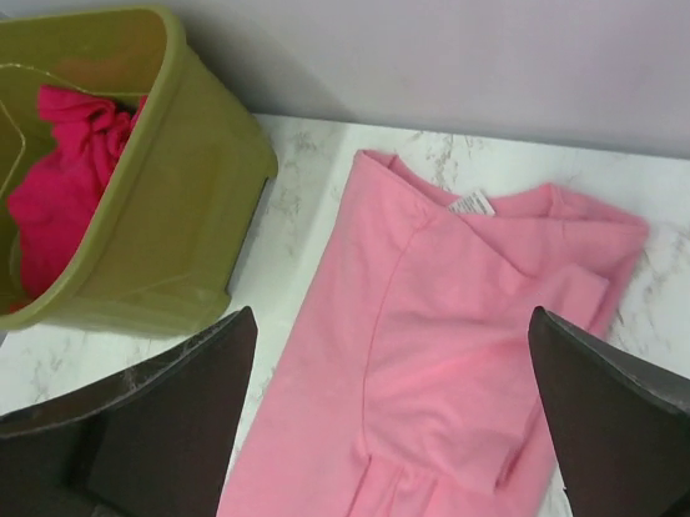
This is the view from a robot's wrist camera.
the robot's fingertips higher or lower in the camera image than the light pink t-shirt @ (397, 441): higher
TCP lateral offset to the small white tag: right by 67mm
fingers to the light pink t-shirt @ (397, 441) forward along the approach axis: 52mm
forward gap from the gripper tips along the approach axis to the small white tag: 220mm
